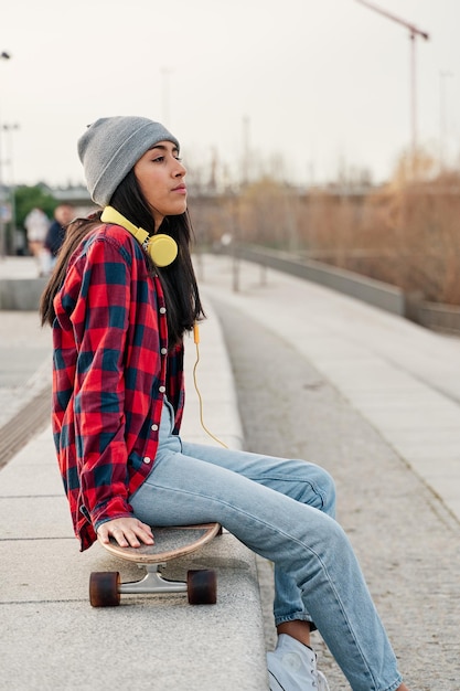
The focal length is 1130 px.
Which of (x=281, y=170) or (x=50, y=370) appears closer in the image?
(x=50, y=370)

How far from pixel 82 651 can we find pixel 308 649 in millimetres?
845

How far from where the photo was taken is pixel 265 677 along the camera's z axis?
2.90 m

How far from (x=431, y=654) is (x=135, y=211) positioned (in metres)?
2.26

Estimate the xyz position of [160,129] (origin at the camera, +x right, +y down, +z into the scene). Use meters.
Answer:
(-0.22, -0.69, 3.59)

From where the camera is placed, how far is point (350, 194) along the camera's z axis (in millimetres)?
62844

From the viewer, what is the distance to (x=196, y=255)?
155 feet

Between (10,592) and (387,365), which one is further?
(387,365)

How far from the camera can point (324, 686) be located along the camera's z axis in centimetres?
358

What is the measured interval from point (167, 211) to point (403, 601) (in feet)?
8.43

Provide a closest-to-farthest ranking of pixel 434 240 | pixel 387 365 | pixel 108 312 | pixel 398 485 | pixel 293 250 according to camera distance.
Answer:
1. pixel 108 312
2. pixel 398 485
3. pixel 387 365
4. pixel 434 240
5. pixel 293 250

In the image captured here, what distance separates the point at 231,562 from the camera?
3791 millimetres

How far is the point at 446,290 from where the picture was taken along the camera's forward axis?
36.6 meters

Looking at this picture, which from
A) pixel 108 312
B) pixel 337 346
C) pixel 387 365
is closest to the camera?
pixel 108 312

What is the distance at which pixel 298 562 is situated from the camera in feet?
11.0

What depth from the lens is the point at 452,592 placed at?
213 inches

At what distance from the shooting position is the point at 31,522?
456 centimetres

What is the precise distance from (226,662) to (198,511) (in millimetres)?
611

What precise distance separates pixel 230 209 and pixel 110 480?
55.9 m

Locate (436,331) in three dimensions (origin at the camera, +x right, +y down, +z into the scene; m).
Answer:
(6.02, -0.40, 32.97)

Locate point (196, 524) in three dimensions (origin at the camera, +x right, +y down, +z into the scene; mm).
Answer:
(-102, 554, 3490)

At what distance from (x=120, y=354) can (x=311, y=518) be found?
0.74m

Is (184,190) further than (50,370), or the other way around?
(50,370)
